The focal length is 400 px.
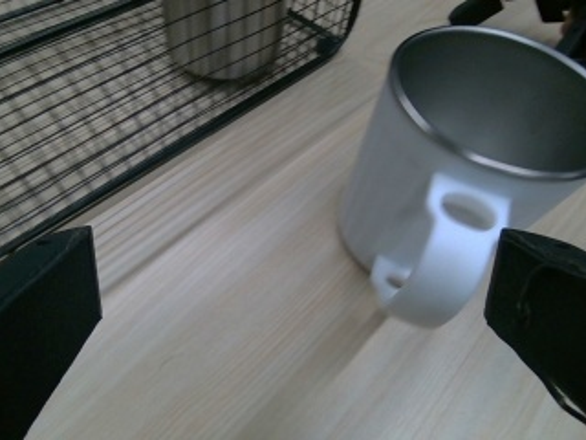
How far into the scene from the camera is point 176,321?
7.59 inches

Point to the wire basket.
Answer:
(6,138)

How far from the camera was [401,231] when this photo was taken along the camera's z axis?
173 mm

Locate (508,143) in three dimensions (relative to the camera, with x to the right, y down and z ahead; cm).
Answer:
(10.0, -3.6, 19.5)

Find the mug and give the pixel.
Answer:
(475, 154)

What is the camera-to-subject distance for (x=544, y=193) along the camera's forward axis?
0.138 metres

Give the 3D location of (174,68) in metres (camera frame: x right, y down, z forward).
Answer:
(-0.091, -0.115, 0.296)

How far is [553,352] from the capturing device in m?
0.076

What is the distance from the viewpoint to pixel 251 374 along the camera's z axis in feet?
0.604

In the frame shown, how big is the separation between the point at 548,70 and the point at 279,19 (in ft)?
0.555

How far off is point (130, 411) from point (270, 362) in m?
0.066

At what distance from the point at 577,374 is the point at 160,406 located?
0.515ft

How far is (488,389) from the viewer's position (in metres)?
0.196

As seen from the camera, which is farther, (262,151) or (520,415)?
(262,151)

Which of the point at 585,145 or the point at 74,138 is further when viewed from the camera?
the point at 74,138

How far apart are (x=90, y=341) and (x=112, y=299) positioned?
0.073 feet

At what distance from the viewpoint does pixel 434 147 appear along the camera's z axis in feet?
0.454

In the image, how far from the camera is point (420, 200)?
15.5 centimetres

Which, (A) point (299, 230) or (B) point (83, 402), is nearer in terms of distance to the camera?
(B) point (83, 402)
